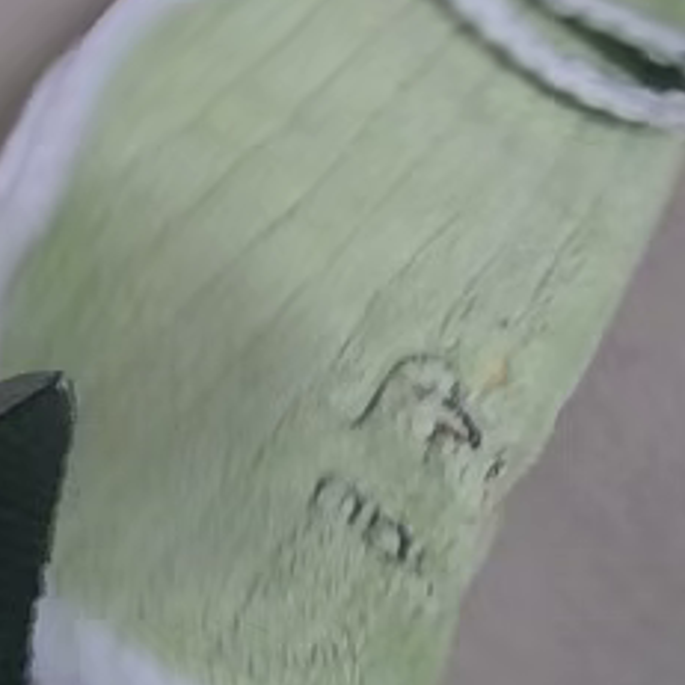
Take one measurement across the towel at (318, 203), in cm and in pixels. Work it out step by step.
True span ≈ 12.3 cm
Edge pixels: (83, 41), (576, 381)
Span in the image = √((576 - 83)² + (381 - 41)²) = 599 px
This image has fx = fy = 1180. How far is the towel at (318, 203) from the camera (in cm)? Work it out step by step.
Depth = focal length · true span / span in the image = 1180 · 12.3 / 599 = 24.2 cm
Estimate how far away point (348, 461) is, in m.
0.207
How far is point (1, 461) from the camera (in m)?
0.088
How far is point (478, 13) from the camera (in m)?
0.276
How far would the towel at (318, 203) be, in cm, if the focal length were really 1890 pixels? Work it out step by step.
Depth = focal length · true span / span in the image = 1890 · 12.3 / 599 = 38.8 cm
